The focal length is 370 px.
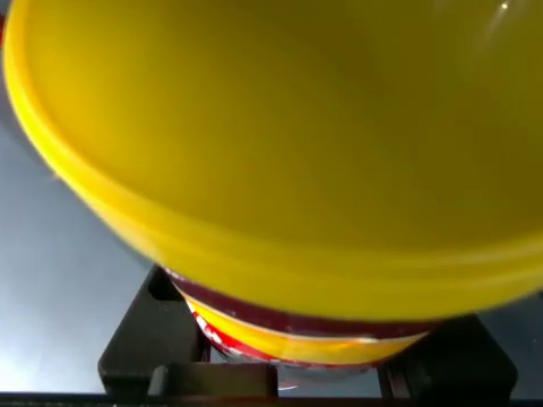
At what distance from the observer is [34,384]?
0.221 meters

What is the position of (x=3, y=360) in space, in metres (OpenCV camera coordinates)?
(-0.171, 0.100, 0.228)

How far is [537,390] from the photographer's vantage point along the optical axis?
0.705 feet

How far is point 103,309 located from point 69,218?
0.267 feet

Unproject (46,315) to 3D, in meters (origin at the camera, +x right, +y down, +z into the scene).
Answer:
(-0.151, 0.076, 0.240)

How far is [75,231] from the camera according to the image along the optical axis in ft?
0.891

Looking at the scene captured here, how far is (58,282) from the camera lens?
252 millimetres

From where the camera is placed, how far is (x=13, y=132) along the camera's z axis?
0.324m

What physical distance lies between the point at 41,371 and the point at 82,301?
0.046 m

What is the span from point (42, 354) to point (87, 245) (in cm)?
7.6

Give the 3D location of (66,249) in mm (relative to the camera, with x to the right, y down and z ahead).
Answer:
(-151, 34, 264)

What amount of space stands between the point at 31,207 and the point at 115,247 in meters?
0.084

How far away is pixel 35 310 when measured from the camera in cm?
24.3

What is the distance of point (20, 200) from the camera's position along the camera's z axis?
0.942ft

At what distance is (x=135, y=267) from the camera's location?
255mm

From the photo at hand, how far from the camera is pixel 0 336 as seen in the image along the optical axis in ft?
0.771
